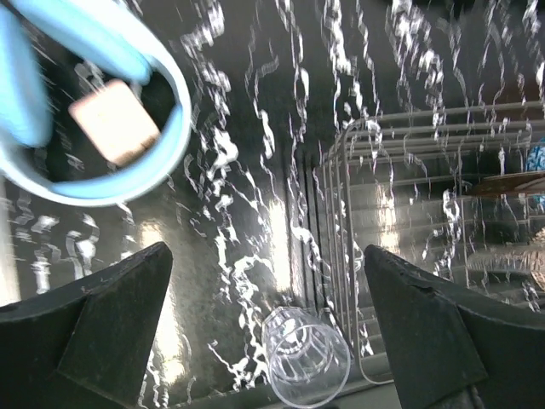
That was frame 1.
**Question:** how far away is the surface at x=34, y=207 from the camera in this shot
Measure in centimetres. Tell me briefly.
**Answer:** The camera is 34.3 centimeters from the surface at x=34, y=207.

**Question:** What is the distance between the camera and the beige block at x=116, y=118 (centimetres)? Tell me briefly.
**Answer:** Roughly 30.7 centimeters from the viewpoint.

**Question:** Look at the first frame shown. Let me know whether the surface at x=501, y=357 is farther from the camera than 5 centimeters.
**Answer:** yes

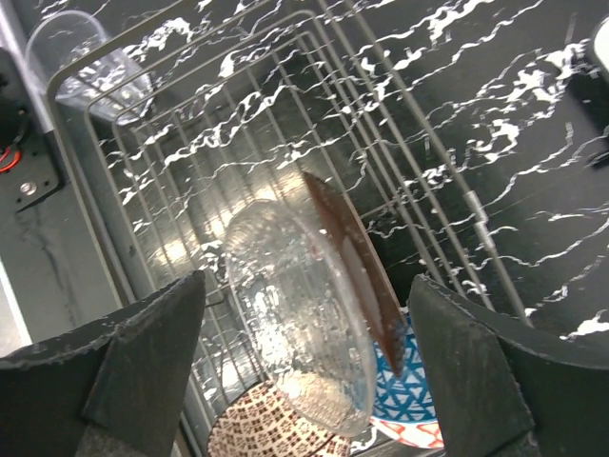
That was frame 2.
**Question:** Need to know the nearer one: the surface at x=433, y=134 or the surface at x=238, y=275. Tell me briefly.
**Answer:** The surface at x=238, y=275, by the look of it.

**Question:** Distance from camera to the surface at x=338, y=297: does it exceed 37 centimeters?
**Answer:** no

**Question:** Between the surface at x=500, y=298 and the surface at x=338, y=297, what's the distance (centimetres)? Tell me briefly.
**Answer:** They're about 21.8 centimeters apart.

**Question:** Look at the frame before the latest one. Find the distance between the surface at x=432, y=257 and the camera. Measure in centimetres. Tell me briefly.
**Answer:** 45.2 centimeters.

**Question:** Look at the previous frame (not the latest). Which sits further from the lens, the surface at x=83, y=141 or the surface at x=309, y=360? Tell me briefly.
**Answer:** Farther: the surface at x=309, y=360

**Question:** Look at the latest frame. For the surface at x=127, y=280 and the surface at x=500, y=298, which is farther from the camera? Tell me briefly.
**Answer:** The surface at x=127, y=280 is more distant.

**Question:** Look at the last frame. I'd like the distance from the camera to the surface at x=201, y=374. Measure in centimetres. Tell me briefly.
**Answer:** About 38.2 centimeters.

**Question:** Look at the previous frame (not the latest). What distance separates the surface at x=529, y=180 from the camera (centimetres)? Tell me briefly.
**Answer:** 33.8 centimeters or so.

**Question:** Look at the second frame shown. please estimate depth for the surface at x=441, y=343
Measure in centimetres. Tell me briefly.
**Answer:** Close to 11.2 centimeters.

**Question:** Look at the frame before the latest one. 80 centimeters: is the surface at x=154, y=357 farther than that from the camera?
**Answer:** no

